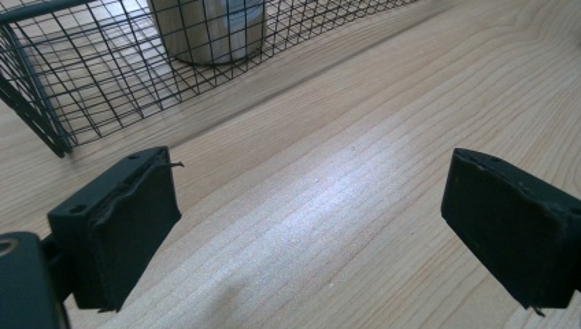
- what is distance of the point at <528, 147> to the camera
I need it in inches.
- 8 inches
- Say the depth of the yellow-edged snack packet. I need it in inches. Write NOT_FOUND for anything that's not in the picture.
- NOT_FOUND
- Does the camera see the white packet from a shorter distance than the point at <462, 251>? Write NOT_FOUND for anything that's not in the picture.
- NOT_FOUND
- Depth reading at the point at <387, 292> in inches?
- 6 inches
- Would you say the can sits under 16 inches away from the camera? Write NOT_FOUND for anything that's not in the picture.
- yep
